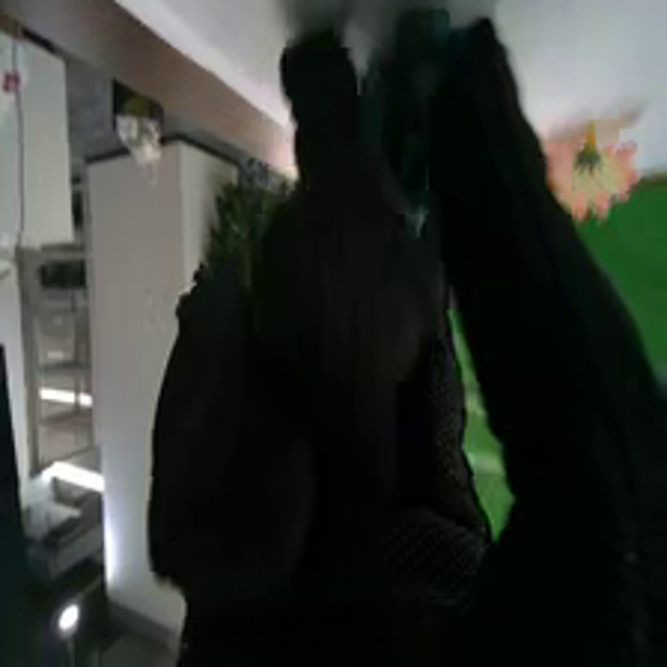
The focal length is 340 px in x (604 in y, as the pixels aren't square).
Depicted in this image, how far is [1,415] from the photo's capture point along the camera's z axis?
2.108ft

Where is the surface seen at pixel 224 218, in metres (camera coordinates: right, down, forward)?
(-1.013, -0.571, 3.036)

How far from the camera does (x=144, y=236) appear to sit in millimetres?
2917

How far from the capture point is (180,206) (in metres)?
2.807

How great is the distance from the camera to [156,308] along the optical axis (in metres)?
2.918

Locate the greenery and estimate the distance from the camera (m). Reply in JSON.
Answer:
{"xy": [239, 224], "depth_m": 2.995}

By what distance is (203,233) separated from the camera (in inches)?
117.22

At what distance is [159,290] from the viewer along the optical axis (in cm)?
289.9

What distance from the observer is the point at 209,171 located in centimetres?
298.7

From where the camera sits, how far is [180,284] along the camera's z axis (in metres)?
2.842
